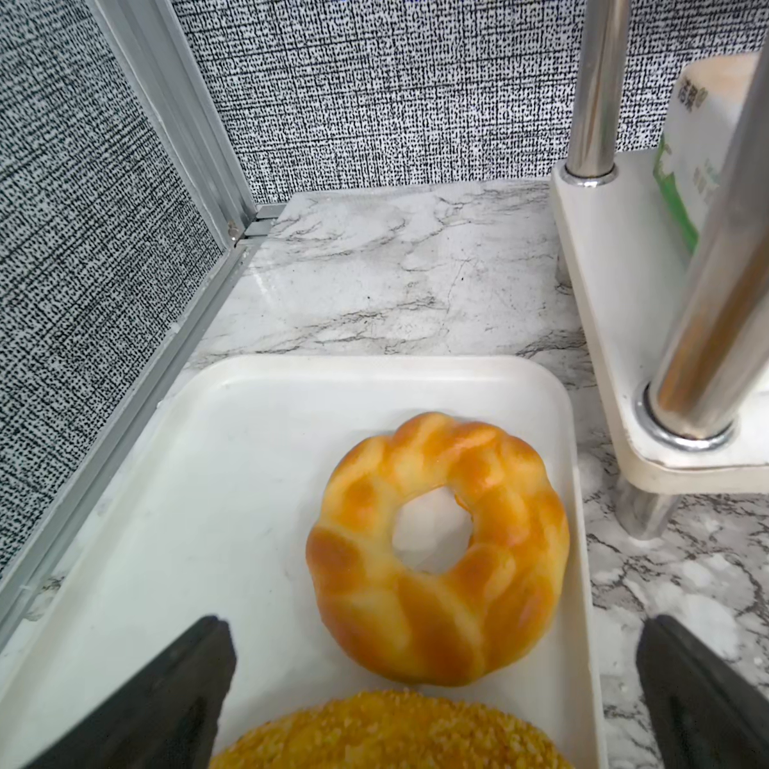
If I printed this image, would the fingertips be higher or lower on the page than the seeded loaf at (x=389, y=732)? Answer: higher
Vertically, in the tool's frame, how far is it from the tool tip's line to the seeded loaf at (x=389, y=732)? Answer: 4.5 centimetres down
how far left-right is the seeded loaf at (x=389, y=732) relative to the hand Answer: 1.0 centimetres left
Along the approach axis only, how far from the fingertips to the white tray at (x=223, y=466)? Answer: 12.3 centimetres
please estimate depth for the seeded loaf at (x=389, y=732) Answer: 11.9 centimetres
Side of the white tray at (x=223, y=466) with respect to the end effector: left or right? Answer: left
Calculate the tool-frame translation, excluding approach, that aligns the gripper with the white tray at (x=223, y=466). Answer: 10.6 centimetres left, 4.8 centimetres down
